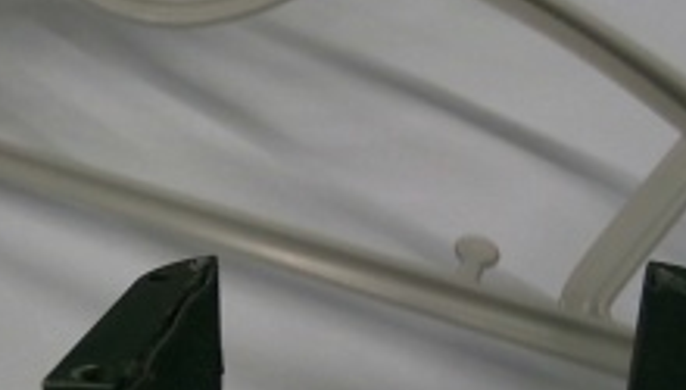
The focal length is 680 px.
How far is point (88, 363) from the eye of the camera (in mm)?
70

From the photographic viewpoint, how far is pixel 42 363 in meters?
0.192

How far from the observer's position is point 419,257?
0.208m

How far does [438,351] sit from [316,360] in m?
0.034

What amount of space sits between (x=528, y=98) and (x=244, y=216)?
0.379ft

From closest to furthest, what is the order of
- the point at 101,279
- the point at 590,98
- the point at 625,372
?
1. the point at 625,372
2. the point at 101,279
3. the point at 590,98

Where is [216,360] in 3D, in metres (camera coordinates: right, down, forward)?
(-0.017, 0.023, 0.092)

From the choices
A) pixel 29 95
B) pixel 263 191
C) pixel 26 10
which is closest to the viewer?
pixel 263 191

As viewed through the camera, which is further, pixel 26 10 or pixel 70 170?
pixel 26 10

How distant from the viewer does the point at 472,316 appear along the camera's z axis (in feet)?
0.612

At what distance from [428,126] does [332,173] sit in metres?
0.041

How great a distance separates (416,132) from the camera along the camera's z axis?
0.248 m

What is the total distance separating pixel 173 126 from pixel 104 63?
5.6cm

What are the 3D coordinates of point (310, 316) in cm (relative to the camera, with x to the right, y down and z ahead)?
(-0.9, 3.6, 19.6)

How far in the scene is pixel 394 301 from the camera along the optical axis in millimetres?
192

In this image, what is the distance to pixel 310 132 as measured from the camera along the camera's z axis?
252 mm

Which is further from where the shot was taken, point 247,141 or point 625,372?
point 247,141

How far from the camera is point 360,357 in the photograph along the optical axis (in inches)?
7.31

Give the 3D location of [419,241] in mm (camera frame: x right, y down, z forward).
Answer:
(24, 15, 213)

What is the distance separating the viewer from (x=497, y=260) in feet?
0.673

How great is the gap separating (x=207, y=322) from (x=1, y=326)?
0.469ft

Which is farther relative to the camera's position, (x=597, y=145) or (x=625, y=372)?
(x=597, y=145)

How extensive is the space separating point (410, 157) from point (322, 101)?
0.046m
